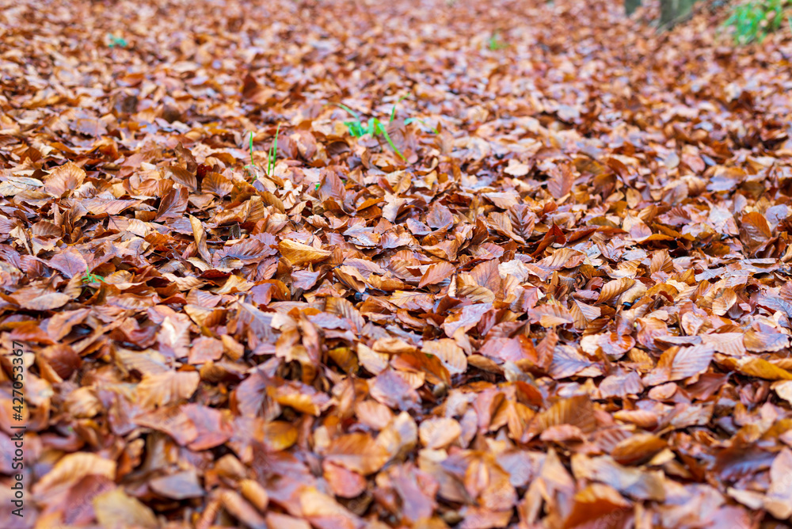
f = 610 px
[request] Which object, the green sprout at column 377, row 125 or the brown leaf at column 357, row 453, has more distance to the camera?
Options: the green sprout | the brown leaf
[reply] the green sprout
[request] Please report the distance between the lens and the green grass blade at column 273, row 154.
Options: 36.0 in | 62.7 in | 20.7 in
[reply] 36.0 in
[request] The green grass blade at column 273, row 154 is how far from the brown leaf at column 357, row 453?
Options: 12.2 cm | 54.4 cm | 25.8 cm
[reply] 54.4 cm
